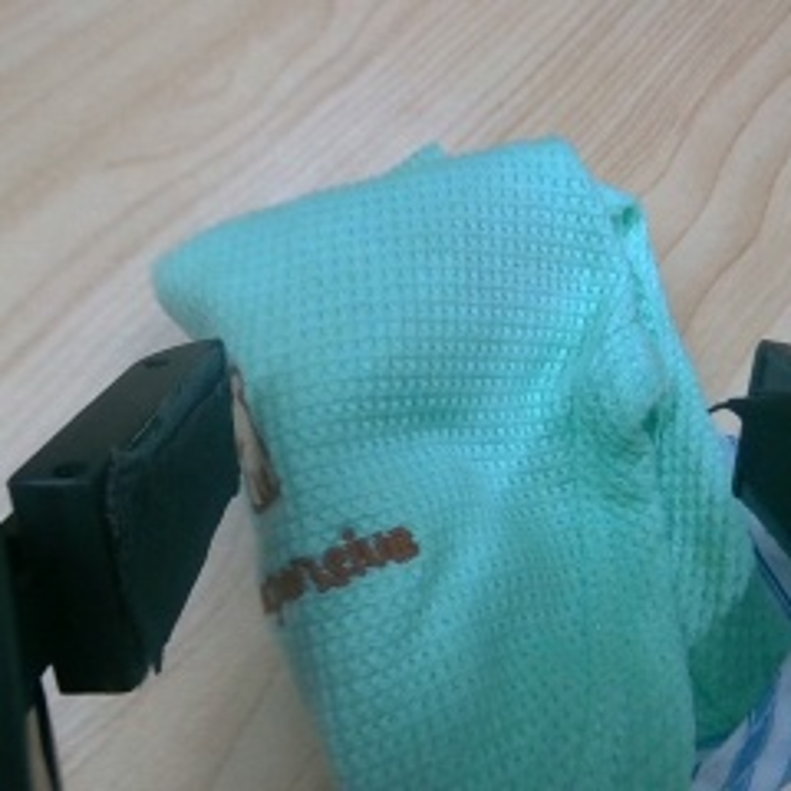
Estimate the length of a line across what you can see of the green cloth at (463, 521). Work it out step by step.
Actual span ~ 8.0 cm
Edges: (261, 600), (712, 424)
Span in the image = sqrt((712 - 261)**2 + (600 - 424)**2) = 484 px
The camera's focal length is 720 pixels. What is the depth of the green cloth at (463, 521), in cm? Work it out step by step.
Depth = focal length * actual span / span in the image = 720 * 8.0 / 484 = 11.9 cm
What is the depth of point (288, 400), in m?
0.101
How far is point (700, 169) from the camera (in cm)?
18.1
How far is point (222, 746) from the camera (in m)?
0.132
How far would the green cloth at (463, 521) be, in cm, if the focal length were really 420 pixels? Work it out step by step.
Depth = focal length * actual span / span in the image = 420 * 8.0 / 484 = 6.9 cm
